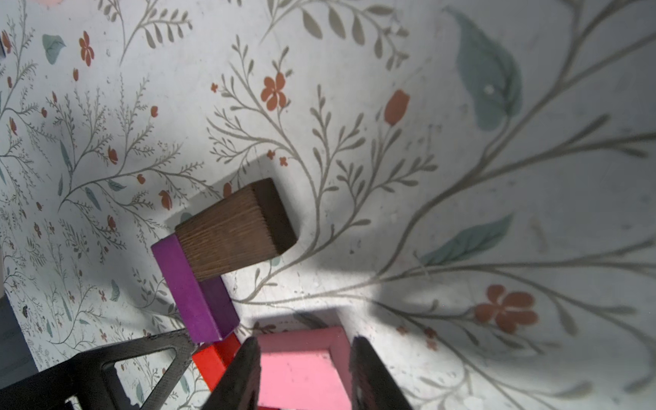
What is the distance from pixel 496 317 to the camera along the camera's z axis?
8.5 cm

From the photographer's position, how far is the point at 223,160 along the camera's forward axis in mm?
117

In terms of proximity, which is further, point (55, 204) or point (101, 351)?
point (55, 204)

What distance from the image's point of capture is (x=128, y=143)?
14.6 cm

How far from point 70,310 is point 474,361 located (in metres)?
0.383

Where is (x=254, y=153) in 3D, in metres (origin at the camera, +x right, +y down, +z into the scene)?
(-0.032, -0.021, 0.108)

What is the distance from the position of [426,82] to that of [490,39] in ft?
0.055

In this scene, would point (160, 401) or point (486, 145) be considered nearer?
point (486, 145)

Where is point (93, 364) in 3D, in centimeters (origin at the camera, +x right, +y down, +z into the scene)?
(-14.3, 9.1, 14.5)

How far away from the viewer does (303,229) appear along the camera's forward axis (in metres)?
0.107

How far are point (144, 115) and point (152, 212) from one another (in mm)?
54

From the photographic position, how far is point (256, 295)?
0.128 m

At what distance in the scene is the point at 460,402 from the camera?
0.318ft

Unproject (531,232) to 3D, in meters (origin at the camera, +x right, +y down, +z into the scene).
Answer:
(0.056, 0.007, 0.076)

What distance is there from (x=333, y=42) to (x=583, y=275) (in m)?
0.095

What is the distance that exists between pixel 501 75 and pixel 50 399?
238 mm

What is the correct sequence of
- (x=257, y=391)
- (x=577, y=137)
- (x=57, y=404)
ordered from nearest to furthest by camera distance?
1. (x=577, y=137)
2. (x=257, y=391)
3. (x=57, y=404)

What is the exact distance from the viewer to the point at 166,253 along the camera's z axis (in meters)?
0.129

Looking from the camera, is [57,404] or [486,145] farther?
[57,404]

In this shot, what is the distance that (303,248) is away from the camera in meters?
0.109

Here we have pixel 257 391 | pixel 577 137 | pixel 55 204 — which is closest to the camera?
pixel 577 137

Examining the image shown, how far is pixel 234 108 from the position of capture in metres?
0.108
